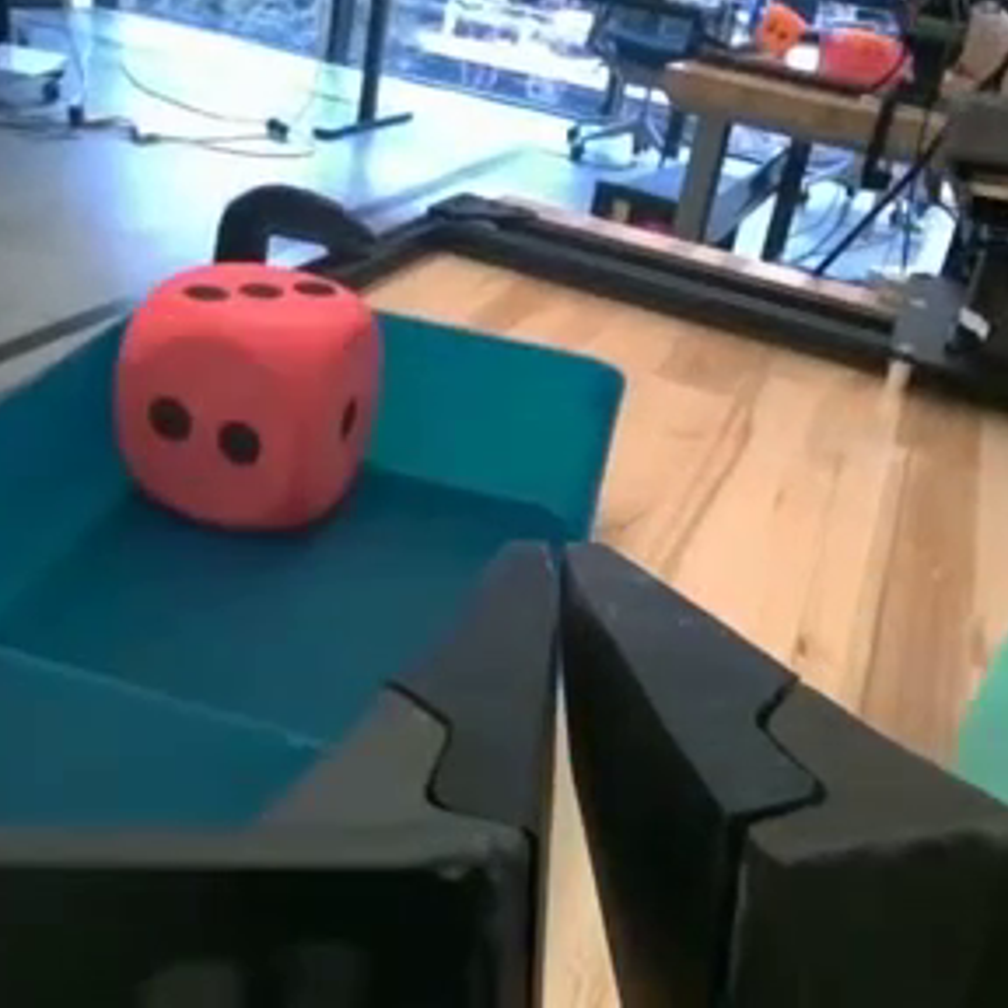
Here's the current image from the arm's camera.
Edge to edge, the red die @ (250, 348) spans ten centimetres.
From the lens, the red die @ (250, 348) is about thirty-nine centimetres away.
